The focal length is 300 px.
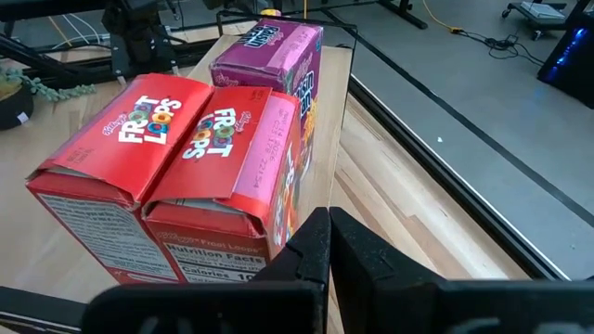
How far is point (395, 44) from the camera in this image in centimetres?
276.3

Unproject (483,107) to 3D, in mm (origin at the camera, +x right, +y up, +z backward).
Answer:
(1277, 426, -2114)

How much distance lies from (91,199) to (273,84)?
9.1cm

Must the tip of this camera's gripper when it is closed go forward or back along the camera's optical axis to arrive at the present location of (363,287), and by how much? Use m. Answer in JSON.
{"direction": "back", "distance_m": 0.045}

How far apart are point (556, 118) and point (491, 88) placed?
1.528ft

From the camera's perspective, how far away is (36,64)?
0.55 m

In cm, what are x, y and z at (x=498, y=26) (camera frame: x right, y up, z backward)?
(202.3, 145.3, -307.1)

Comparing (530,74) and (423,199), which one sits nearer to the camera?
(423,199)

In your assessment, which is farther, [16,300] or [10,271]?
[10,271]

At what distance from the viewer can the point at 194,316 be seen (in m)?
0.04

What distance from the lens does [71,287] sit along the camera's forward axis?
33.6 cm

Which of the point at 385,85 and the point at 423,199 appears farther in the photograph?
the point at 385,85

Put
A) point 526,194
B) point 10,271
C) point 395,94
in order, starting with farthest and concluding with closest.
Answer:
point 395,94, point 526,194, point 10,271

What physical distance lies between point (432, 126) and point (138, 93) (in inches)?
81.16

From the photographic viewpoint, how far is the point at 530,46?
277.7 centimetres

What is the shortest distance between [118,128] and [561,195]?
81.41 inches

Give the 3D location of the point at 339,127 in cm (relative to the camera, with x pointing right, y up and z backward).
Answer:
(3.9, 4.2, -31.9)

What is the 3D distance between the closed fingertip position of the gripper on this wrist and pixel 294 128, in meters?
0.04

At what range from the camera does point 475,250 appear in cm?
38.8

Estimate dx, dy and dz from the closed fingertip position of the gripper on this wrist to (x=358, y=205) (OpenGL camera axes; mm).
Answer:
(70, -36, -322)

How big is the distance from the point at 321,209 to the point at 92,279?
0.36 metres

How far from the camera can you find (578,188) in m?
1.62

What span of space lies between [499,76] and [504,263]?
2.58 metres

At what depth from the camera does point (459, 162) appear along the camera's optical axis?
68.08 inches

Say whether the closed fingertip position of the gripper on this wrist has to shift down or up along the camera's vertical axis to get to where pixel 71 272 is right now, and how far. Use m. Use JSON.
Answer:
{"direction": "down", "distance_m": 0.104}

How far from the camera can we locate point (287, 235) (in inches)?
5.20

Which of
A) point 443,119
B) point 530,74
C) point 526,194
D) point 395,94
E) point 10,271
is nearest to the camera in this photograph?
point 10,271
